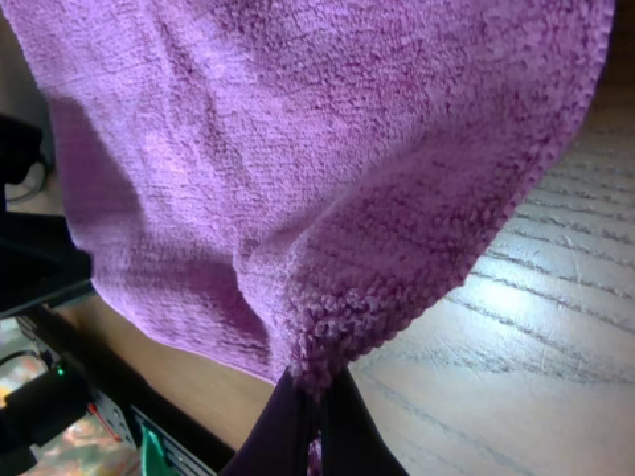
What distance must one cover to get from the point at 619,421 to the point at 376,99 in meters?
0.122

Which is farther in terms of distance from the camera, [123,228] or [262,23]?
[123,228]

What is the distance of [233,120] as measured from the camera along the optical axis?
0.159m

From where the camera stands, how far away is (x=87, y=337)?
0.459 meters

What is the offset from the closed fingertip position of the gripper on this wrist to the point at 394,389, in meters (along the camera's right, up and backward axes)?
(0.035, -0.032, -0.093)

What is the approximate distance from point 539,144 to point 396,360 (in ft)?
0.358

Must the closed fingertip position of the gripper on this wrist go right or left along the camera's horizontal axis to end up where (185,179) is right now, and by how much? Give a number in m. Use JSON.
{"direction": "left", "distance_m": 0.058}

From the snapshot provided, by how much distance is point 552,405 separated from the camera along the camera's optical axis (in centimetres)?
14.3

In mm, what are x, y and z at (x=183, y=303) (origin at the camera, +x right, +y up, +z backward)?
(-62, -30, -199)

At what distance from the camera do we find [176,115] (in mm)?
178

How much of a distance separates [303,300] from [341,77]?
0.071 metres

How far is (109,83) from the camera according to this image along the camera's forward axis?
199 mm

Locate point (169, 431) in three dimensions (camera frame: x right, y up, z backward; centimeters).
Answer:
(-12.7, -16.7, -36.6)

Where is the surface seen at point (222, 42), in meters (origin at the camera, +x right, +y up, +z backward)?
(-0.032, 0.066, -0.143)

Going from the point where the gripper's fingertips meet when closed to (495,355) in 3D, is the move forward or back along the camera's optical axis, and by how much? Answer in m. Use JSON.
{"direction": "forward", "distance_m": 0.054}

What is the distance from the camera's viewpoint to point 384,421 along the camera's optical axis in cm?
20.1

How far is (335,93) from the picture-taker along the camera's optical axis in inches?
5.11

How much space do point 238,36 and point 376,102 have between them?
5.2 centimetres

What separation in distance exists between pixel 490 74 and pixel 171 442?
1.255 ft

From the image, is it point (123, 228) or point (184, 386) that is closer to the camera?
point (123, 228)

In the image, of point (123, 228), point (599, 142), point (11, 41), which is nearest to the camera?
point (599, 142)

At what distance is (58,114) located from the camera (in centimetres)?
23.3

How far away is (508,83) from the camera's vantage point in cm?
10.2

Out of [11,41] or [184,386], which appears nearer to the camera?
[11,41]

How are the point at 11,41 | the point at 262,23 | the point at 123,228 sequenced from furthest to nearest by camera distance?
the point at 11,41 → the point at 123,228 → the point at 262,23

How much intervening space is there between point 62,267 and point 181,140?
0.115 m

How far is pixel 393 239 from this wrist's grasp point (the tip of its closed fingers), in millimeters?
40
